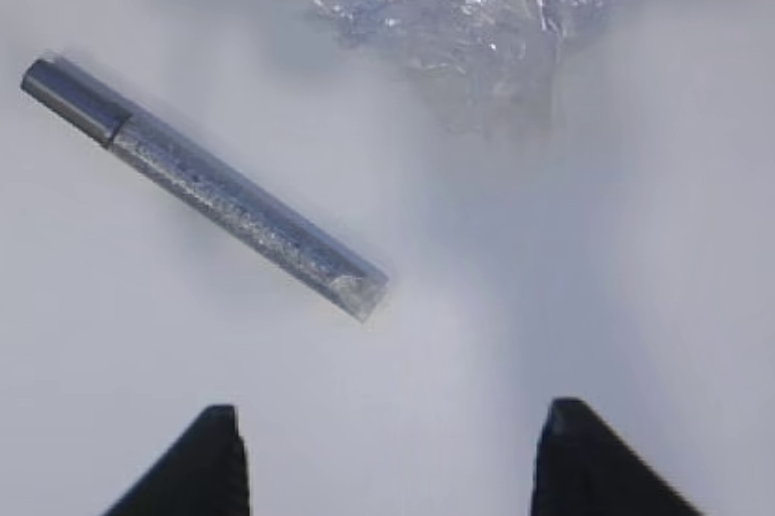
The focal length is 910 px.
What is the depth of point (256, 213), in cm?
29.0
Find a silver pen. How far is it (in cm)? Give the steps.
Location: (140, 140)
Edge pixels: (32, 66), (379, 301)
Apparent size = √((379 − 32)² + (301 − 66)²) = 419 px
True size ≈ 13.0 cm
Distance = focal length × true size / apparent size = 910 × 13.0 / 419 = 28.2 cm
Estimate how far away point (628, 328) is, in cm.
30.3
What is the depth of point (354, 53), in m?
0.290
